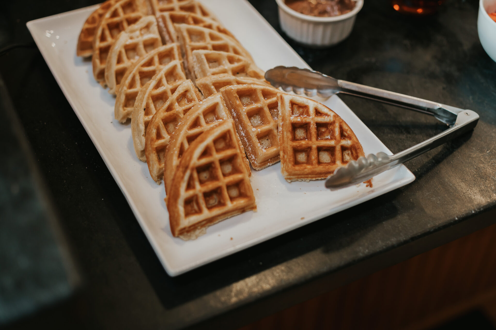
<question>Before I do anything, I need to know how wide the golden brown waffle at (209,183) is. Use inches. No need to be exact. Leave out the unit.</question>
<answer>3</answer>
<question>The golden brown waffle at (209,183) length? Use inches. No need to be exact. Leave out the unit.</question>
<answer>5</answer>
